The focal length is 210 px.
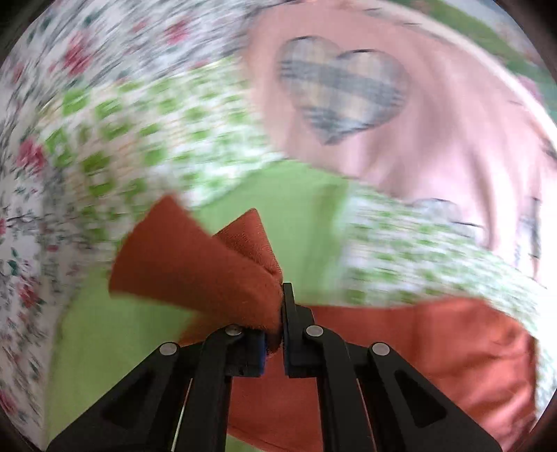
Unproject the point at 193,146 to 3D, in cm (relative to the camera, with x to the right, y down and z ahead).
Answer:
(-10.6, -11.5, 25.5)

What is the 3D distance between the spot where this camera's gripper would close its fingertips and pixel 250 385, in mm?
110

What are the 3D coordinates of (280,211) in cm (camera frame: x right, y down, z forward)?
(0.9, -3.4, 32.8)

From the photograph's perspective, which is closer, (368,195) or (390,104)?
(390,104)

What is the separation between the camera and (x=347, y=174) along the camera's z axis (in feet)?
1.307

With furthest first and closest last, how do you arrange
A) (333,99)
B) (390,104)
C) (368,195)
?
(368,195), (333,99), (390,104)

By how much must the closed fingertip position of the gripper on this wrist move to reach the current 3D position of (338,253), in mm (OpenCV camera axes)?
(85, -9, 147)

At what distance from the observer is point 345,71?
10.96 inches

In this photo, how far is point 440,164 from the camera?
29.0cm

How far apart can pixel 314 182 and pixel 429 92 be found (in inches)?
11.08

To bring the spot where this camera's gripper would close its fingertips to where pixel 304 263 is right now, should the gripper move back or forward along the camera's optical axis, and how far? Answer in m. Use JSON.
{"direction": "forward", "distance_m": 0.140}

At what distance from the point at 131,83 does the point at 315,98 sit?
301mm

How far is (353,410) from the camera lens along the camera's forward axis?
41 mm

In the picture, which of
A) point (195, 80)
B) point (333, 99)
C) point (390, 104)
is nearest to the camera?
point (195, 80)

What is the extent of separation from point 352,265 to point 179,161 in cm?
26.1

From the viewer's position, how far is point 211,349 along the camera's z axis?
6.6 centimetres

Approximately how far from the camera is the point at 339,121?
1.112ft

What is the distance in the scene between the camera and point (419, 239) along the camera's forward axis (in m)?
0.322

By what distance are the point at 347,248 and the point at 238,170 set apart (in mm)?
202

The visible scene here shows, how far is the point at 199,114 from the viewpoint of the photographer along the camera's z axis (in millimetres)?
247

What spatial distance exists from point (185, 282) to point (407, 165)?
399 mm

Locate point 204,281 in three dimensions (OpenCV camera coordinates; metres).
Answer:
(-0.031, 0.021, 0.091)

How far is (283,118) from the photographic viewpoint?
0.372 metres

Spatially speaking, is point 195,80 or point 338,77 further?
point 338,77

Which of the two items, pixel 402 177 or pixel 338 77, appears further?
pixel 402 177

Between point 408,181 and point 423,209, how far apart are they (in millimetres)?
73

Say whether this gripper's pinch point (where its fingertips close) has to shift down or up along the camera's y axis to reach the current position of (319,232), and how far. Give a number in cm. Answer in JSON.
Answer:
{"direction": "up", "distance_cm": 3.6}
